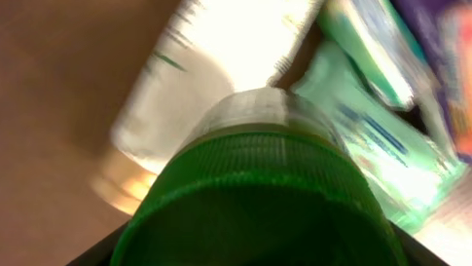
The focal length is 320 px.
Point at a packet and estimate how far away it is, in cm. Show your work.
Pixel: (412, 172)
Edges: (304, 77), (438, 202)
Span in the image = sqrt((438 - 304)^2 + (202 - 77)^2) = 183 px
True span ≈ 11.3 cm
Depth = focal length * true span / span in the image = 320 * 11.3 / 183 = 19.8 cm
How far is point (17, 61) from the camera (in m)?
0.206
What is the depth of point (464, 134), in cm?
16.1
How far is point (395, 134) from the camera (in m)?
0.186
